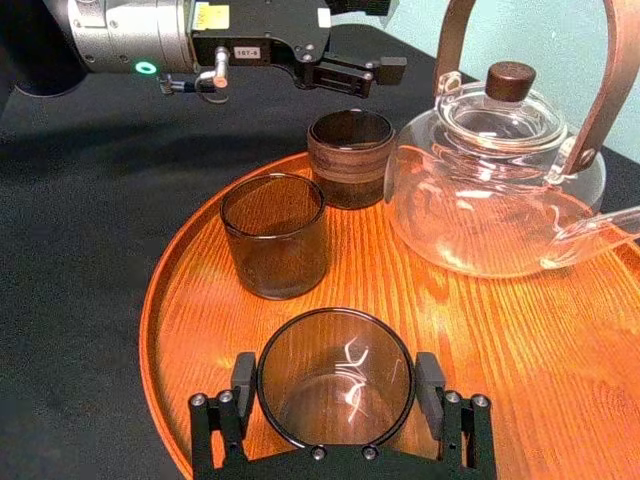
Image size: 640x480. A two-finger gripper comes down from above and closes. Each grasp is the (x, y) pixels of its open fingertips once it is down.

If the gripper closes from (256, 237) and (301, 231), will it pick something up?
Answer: No

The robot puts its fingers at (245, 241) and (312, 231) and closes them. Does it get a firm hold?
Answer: No

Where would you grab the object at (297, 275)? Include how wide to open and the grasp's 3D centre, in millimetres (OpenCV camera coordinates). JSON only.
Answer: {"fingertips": [[213, 248], [342, 225]], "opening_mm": 88, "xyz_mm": [-29, -6, 267]}

